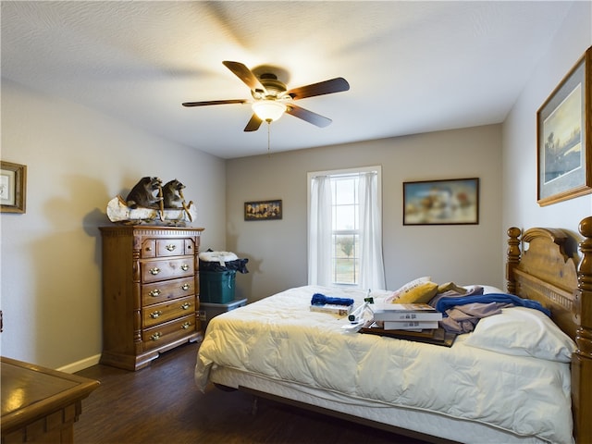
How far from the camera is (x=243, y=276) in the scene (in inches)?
187

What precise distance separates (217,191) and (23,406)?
4.18 m

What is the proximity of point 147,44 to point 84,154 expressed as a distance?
5.07 ft

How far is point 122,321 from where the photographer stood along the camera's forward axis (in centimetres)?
296

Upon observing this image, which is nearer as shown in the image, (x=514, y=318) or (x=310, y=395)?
(x=514, y=318)

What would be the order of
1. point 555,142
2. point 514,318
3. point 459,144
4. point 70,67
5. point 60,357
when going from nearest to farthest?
point 514,318 < point 555,142 < point 70,67 < point 60,357 < point 459,144

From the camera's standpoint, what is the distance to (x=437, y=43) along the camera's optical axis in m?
1.98

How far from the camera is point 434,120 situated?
3.32 metres

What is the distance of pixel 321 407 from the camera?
6.05 feet

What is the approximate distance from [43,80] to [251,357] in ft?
8.77

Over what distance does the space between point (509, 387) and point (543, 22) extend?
6.49 feet

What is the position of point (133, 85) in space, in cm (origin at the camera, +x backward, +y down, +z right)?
(-254, -112, -133)

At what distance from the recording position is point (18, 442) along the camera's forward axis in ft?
2.35

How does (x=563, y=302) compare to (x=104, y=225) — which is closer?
(x=563, y=302)

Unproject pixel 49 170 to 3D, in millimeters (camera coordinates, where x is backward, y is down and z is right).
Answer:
(-2678, -445, -2138)

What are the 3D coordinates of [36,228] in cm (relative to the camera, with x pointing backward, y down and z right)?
(-258, 5, -217)

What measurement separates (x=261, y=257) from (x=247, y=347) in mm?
2617

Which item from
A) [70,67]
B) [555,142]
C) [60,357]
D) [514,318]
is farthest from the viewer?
[60,357]

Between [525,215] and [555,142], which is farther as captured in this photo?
[525,215]

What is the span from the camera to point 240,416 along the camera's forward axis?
213 centimetres

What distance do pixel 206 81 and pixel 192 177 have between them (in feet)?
6.67

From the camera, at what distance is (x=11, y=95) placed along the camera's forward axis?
243cm

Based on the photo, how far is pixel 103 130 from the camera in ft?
10.2
